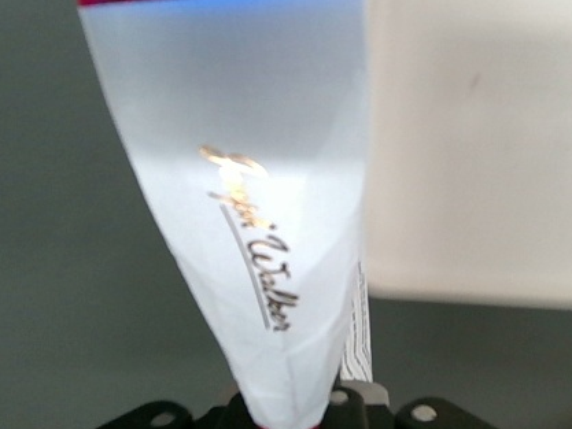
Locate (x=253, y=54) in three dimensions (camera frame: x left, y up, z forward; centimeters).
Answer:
(0.9, 4.4, 14.3)

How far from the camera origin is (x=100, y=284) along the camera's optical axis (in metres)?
0.352

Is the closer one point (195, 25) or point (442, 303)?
point (195, 25)

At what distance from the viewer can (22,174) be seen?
1.051 feet

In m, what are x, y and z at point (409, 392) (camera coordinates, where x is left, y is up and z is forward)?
(-0.088, -0.126, 0.379)

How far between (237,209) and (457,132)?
0.226m

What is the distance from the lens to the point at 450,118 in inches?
11.29

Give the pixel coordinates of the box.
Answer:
(246, 147)

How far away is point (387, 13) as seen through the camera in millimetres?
264

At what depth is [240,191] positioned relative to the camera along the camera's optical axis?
0.312 ft

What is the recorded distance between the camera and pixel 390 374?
1.224ft

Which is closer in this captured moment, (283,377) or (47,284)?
(283,377)

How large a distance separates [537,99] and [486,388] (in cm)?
21.0

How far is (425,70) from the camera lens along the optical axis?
0.276 m

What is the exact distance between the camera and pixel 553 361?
357 millimetres

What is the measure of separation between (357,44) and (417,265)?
0.173 meters

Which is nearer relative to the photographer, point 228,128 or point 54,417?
point 228,128

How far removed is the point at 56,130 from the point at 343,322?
0.822 ft
